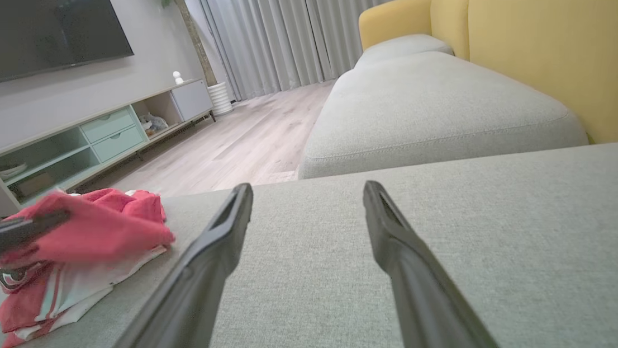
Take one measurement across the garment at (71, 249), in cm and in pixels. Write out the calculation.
Physical span ≈ 12.0 cm
Endpoints: (49, 195), (94, 304)
Span in pixels = √((94 − 49)² + (304 − 195)²) = 118 px
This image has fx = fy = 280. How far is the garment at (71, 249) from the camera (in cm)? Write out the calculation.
Distance from the camera = focal length × physical span ÷ span in pixels = 280 × 12.0 ÷ 118 = 28.5 cm
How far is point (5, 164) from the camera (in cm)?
158.9
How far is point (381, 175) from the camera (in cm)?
37.4
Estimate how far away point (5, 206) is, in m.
1.50
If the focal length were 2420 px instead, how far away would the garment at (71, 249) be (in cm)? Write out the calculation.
Distance from the camera = focal length × physical span ÷ span in pixels = 2420 × 12.0 ÷ 118 = 246.1 cm
